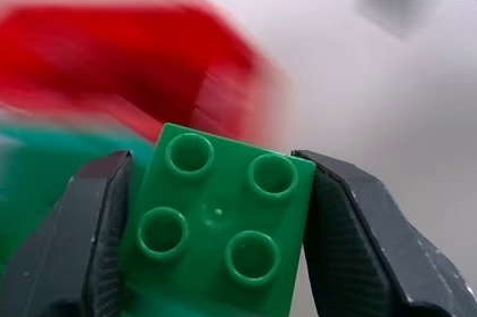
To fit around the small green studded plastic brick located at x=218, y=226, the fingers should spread 3.2 centimetres.
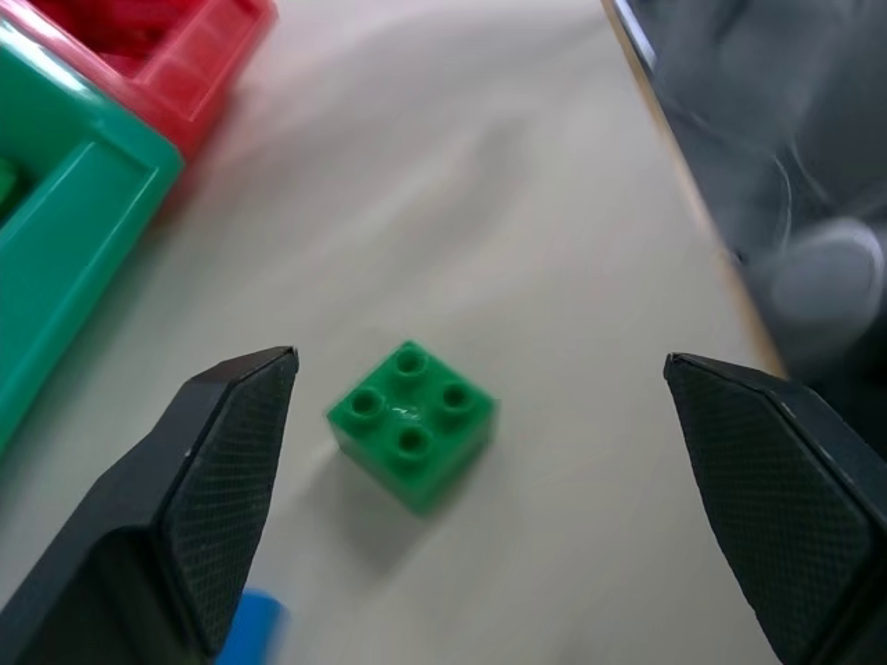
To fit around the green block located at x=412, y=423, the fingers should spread 3.6 centimetres.
